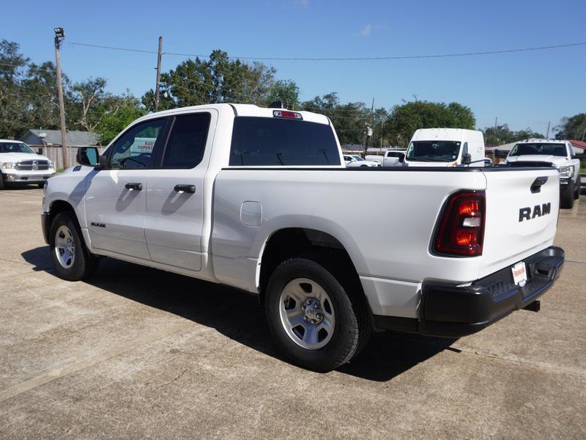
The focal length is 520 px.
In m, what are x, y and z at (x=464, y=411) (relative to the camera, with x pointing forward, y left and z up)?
(3.08, -1.02, -1.14)

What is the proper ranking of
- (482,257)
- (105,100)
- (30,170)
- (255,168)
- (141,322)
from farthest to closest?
(105,100), (30,170), (141,322), (255,168), (482,257)

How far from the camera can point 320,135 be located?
205 inches

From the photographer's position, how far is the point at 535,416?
302 centimetres

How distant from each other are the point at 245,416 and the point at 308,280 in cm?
98

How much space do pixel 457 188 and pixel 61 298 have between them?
4229mm

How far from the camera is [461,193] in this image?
2.85 meters

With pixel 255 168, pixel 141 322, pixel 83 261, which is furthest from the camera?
pixel 83 261

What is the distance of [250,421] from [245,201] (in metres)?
1.58

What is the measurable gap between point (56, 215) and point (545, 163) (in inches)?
570

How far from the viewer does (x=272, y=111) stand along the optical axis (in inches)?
189

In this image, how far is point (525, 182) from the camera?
10.9 feet

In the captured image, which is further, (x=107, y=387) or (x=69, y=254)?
(x=69, y=254)

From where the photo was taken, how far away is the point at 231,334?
4.35 metres

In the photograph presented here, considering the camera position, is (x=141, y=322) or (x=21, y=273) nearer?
(x=141, y=322)

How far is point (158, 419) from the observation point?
298cm

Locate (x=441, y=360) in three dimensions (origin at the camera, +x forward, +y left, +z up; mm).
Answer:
(3863, -1111, -1051)

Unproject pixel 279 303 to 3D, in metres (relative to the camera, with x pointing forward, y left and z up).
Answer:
(3.75, 0.10, -0.60)

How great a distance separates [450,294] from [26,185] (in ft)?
71.2

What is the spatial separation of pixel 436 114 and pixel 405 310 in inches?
2818

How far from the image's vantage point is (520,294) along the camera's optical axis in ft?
10.6

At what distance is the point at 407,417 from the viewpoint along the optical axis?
9.84 feet

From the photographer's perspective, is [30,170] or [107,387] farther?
[30,170]
